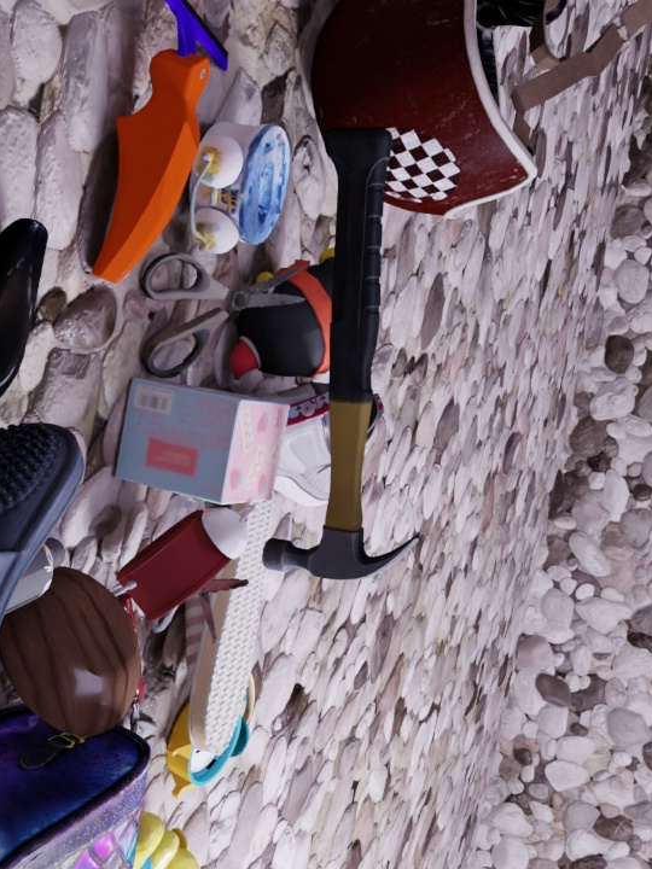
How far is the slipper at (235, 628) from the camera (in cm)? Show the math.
Edges: (260, 501), (209, 757)
True size across the line of sight: about 23.3 cm
Size in pixels = sqrt((260 - 209)^2 + (757 - 501)^2) = 261 px
Focal length: about 1110 px
Distance from the camera = focal length * true size / size in pixels = 1110 * 23.3 / 261 = 99.1 cm
